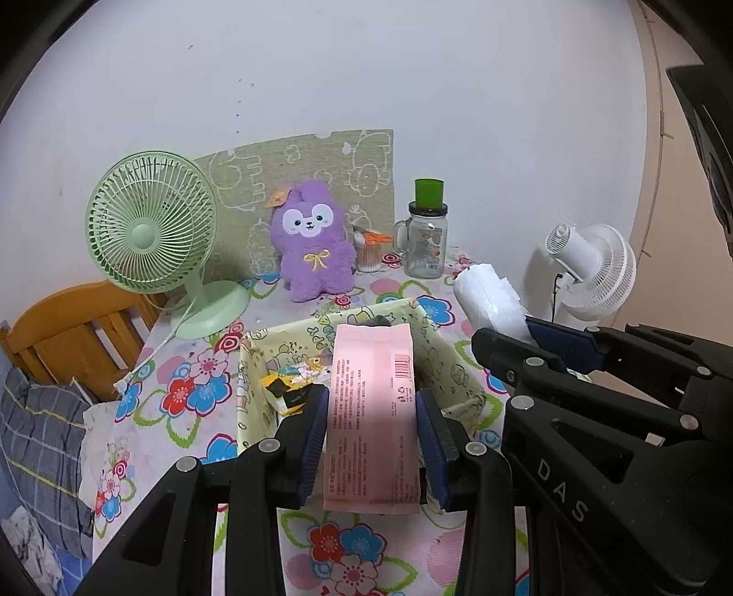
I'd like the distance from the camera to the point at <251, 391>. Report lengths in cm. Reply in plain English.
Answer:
The distance from the camera to the point at <251, 391> is 23.4 cm.
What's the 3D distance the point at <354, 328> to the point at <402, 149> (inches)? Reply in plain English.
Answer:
The point at <402, 149> lies at a distance from the point at <354, 328> of about 20.2 in.
